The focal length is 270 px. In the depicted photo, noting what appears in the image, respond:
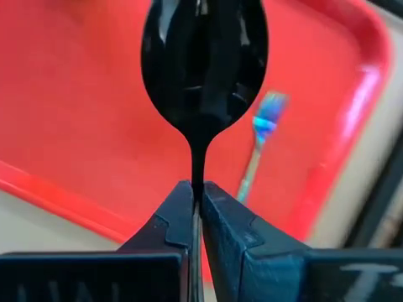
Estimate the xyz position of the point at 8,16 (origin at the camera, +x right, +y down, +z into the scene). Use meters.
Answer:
(-0.215, -0.151, 0.284)

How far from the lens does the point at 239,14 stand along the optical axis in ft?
0.305

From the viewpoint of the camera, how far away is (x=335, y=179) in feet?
1.103

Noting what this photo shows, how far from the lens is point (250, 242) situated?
62 millimetres

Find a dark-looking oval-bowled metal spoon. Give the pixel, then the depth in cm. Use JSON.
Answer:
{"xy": [205, 62], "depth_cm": 9.5}

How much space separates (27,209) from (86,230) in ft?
0.234

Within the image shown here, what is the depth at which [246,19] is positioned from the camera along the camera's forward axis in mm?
94

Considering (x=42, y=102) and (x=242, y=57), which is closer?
(x=242, y=57)

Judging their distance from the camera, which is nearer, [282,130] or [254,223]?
[254,223]

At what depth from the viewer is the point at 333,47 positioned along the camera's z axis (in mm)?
336

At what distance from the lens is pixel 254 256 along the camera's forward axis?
56mm

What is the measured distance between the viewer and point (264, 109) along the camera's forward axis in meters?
0.330

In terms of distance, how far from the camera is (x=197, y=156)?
10.2 centimetres

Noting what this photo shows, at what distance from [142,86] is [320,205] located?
249 millimetres

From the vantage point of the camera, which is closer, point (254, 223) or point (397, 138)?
point (254, 223)

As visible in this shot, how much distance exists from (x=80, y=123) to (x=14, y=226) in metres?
0.144

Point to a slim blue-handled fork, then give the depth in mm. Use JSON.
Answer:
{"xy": [257, 143], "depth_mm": 331}

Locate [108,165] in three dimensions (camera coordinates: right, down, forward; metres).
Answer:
(-0.108, 0.017, 0.307)

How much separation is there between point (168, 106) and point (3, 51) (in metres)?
0.297
